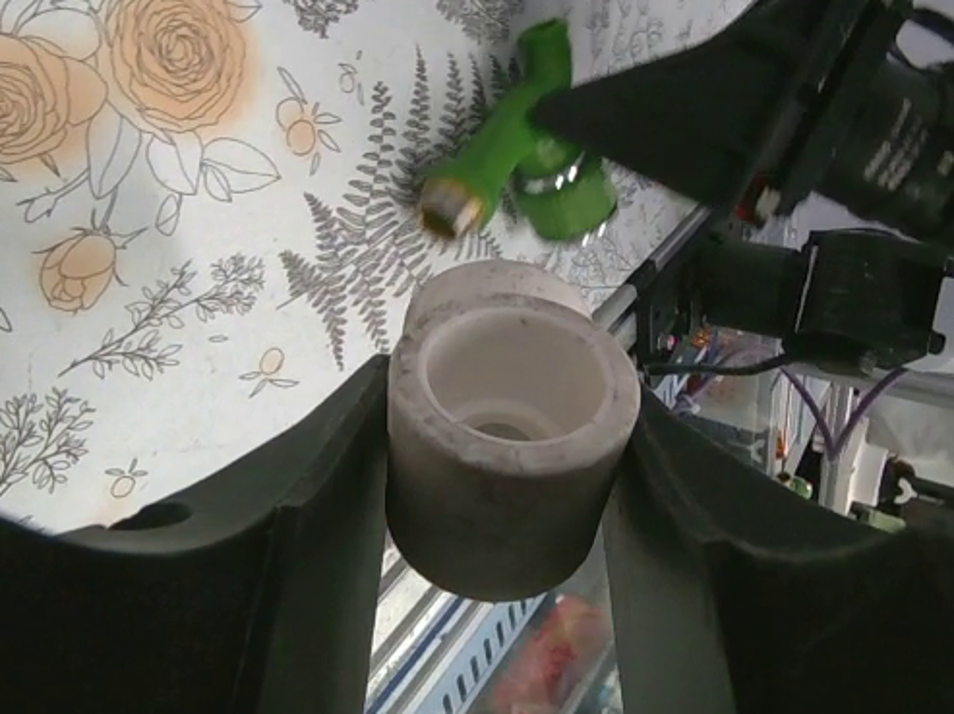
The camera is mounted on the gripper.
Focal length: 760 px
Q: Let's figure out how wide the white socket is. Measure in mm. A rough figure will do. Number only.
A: 34
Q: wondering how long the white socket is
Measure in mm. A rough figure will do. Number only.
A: 55
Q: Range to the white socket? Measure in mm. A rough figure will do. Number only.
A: 99
